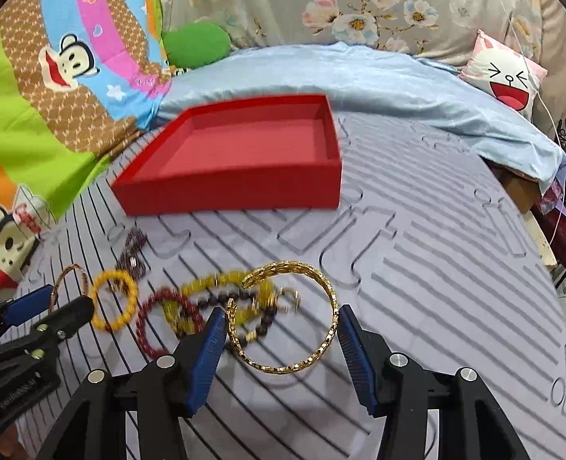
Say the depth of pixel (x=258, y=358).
Depth: 14.5 centimetres.

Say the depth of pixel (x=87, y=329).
Depth: 16.1 centimetres.

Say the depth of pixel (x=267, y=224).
Depth: 22.5 centimetres.

